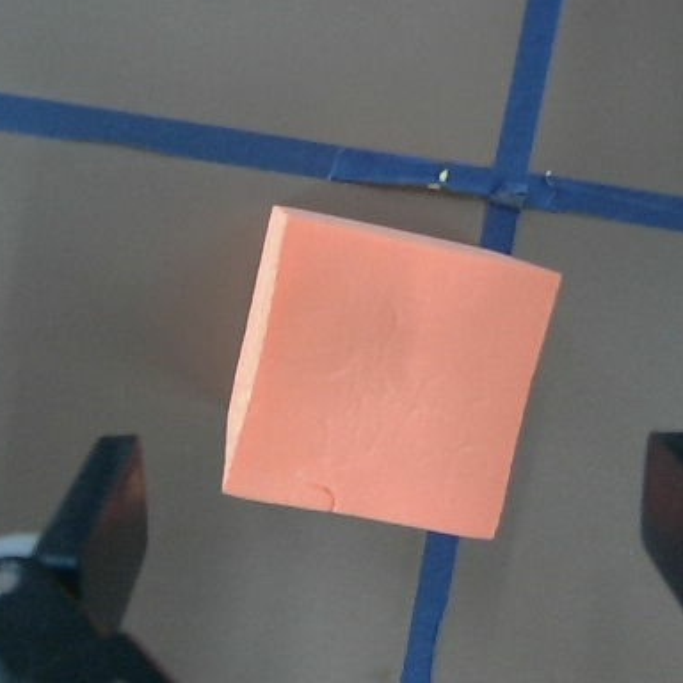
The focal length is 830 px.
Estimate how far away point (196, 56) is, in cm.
22.5
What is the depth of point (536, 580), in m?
0.25
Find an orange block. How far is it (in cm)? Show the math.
Position in the image: (393, 344)
Opposite edges: (357, 514), (417, 234)
Apparent size = √((417 − 357)² + (514 − 234)²) = 286 px
True size ≈ 6.1 cm
Depth = focal length × true size ÷ apparent size = 830 × 6.1 ÷ 286 = 17.7 cm
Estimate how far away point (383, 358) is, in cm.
17.4
